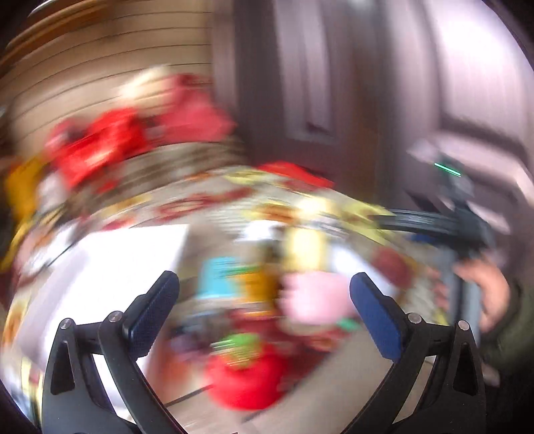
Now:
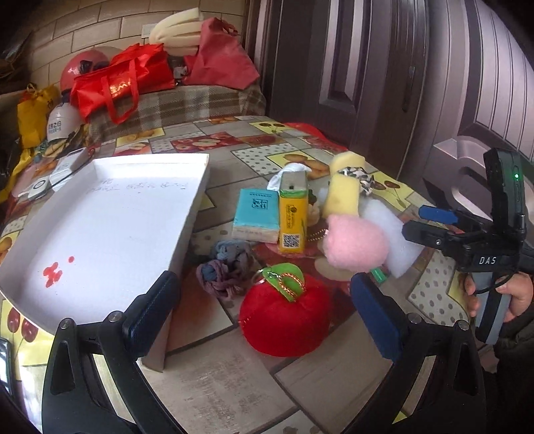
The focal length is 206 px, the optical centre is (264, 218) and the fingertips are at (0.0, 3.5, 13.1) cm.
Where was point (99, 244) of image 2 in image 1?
[98, 310]
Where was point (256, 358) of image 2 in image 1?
[229, 411]
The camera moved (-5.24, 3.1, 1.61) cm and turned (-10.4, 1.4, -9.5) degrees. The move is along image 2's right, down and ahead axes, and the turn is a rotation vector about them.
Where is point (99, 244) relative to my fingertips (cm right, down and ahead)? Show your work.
In image 1: (98, 310)
Lens distortion: too large to triangulate
Estimated depth: about 18.7 cm
Right of the camera: about -19.8 cm
Down from the camera: about 3.1 cm
From the fingertips = (right, down, depth) - fingertips = (-19.8, 3.1, 18.7) - (0.0, 3.5, 13.1) = (-19.8, -0.4, 5.6) cm
Would the fingertips close on that exact spot? no
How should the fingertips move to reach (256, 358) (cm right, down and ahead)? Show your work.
In image 1: (229, 411)
Lens distortion: too large to triangulate
Estimated depth: about 12.9 cm
Right of the camera: about -0.6 cm
Down from the camera: about 10.5 cm
From the fingertips = (right, down, depth) - fingertips = (-0.6, 10.5, 12.9) - (0.0, 3.5, 13.1) = (-0.6, 7.0, -0.2) cm
Would the fingertips close on that exact spot? no
